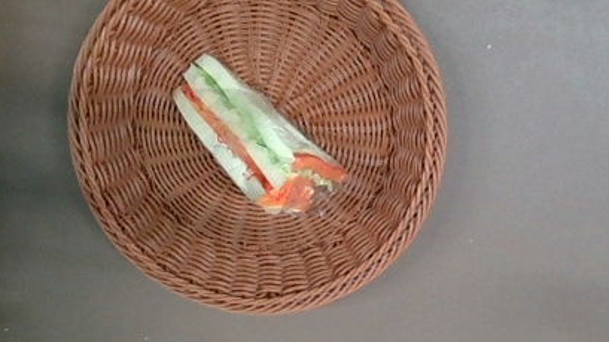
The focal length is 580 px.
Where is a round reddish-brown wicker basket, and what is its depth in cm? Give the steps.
Pixel: (149, 243)
Endpoints: (69, 125), (445, 125)
Size in pixels = 445 - 69 = 376 px
Real size ~ 29.0 cm
Depth = focal length * real size / size in pixels = 580 * 29.0 / 376 = 44.7 cm
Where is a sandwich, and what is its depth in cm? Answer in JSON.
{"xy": [256, 136], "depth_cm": 40.2}
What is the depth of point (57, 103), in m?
0.496
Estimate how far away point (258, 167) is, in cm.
39.7
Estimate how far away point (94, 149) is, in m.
0.459
